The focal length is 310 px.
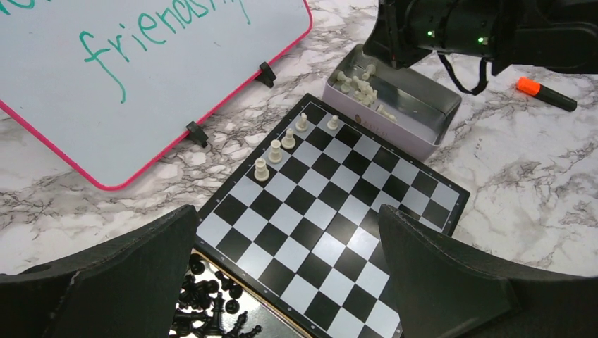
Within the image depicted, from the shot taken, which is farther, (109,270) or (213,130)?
(213,130)

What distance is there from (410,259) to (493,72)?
28.8cm

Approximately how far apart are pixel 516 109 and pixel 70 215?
70.7 centimetres

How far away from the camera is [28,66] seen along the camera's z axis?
30.0 cm

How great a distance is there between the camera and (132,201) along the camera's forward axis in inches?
15.45

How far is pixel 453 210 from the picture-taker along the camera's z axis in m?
0.418

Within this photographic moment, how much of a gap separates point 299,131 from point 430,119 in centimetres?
22.4

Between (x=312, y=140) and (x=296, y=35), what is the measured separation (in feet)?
0.637

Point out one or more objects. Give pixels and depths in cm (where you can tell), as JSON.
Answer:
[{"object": "orange marker", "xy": [546, 94], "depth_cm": 54.4}, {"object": "white-piece tin", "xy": [423, 134]}]

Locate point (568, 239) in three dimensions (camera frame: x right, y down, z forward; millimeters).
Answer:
(386, 96, 437)

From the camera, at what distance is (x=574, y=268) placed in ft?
1.372

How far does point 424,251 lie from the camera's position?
0.307 ft

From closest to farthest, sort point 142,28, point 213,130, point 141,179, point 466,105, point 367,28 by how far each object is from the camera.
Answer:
point 142,28, point 141,179, point 213,130, point 466,105, point 367,28

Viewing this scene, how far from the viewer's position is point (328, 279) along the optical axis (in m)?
0.361

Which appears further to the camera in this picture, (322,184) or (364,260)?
(322,184)

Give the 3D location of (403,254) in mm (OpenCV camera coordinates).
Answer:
(38, 30, 113)

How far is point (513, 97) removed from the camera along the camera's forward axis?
0.548m

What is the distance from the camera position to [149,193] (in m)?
0.399
